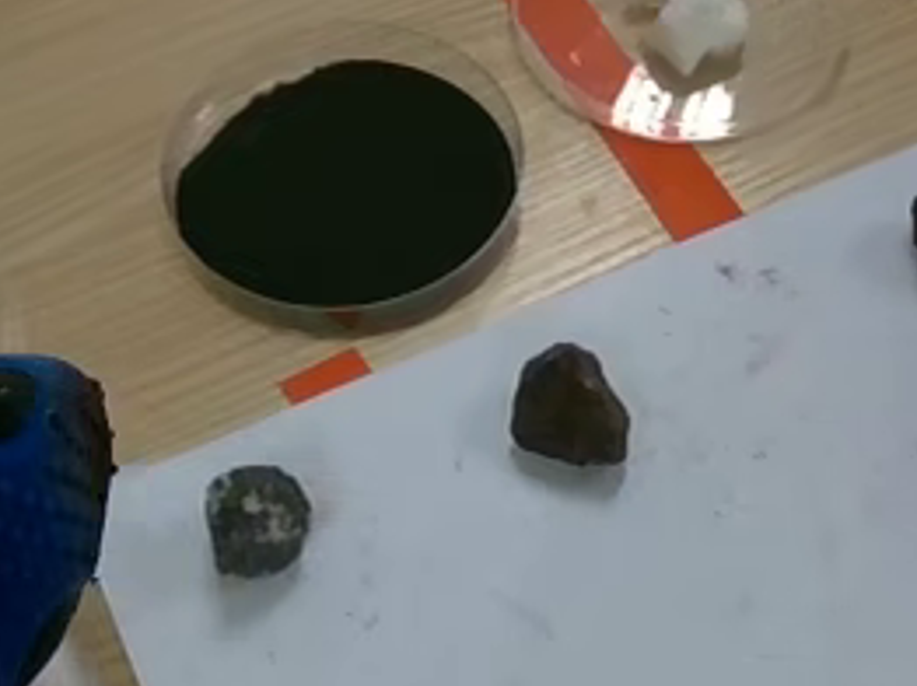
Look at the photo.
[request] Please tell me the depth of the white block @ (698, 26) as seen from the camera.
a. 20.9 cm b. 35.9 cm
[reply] b.
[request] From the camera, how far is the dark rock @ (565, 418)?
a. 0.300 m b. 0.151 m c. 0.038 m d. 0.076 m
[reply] a.
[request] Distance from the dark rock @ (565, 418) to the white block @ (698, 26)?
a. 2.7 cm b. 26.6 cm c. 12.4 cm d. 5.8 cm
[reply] c.
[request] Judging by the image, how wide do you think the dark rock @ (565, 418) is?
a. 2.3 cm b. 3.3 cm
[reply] a.
